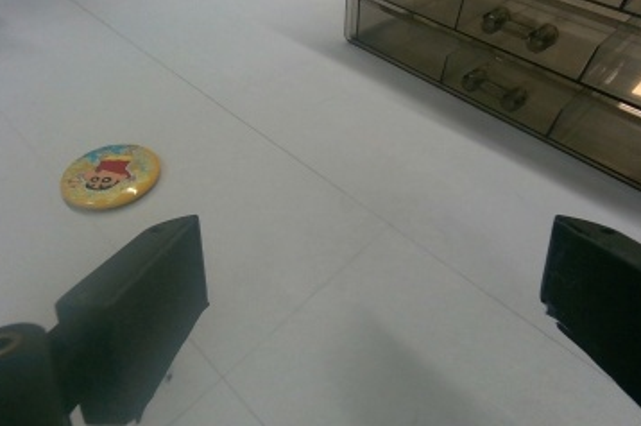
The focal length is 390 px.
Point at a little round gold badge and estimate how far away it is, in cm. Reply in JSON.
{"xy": [110, 178], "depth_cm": 18.0}
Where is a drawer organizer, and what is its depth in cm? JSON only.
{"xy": [589, 68], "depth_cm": 18.1}
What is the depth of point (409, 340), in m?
0.143
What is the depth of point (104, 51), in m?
0.266
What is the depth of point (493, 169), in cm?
20.1
